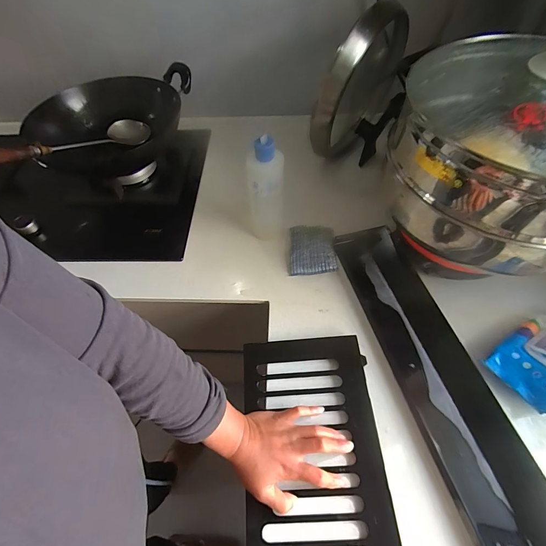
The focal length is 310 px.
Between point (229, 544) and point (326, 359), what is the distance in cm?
95.6

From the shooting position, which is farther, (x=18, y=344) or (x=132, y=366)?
(x=132, y=366)

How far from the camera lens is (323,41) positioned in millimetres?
904

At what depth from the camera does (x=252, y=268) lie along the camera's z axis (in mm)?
614

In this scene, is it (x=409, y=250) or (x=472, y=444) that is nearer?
(x=472, y=444)

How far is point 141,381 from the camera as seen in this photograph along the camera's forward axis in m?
0.303

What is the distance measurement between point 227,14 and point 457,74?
52.3 centimetres

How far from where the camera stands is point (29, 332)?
0.656 feet

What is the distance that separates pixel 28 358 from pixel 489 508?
52.9 centimetres

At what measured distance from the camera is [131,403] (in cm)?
31.2

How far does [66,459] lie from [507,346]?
22.12 inches

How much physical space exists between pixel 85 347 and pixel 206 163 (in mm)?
596

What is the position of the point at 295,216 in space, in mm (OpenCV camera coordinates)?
(54, -138, 756)

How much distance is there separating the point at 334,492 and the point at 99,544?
11.68 inches

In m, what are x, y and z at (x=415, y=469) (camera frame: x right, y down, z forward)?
(0.189, 0.261, 0.424)

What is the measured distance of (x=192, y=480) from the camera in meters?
1.108

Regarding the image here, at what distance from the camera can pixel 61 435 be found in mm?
203

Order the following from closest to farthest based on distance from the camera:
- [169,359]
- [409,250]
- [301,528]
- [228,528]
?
[169,359] → [301,528] → [409,250] → [228,528]

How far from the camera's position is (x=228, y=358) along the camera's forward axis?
95.6 centimetres

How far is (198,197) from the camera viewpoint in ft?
2.301

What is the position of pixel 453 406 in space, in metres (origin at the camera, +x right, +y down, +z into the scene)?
(0.257, 0.192, 0.459)

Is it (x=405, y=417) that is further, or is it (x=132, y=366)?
(x=405, y=417)

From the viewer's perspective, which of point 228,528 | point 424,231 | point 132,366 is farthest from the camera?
point 228,528
